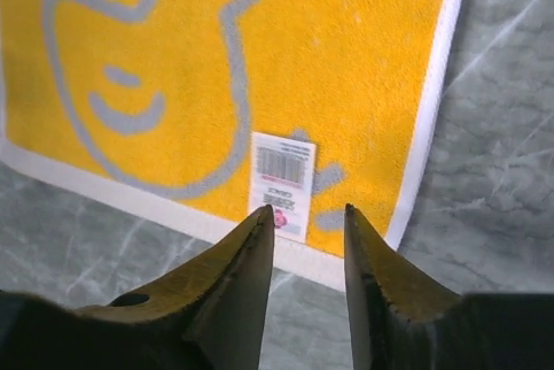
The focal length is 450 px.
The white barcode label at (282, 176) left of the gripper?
yes
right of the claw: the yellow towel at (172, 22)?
no
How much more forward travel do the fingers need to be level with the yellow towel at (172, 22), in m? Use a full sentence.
Along the gripper's pointing direction, the yellow towel at (172, 22) lies ahead of the fingertips by 0.097 m.
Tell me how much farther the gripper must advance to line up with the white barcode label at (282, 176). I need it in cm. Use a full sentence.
Along the gripper's pointing direction, the white barcode label at (282, 176) lies ahead of the fingertips by 4.4 cm.
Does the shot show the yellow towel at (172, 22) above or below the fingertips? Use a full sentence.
The yellow towel at (172, 22) appears above the fingertips in the shot.
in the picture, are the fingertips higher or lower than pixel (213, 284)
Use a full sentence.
The fingertips are higher in the picture.
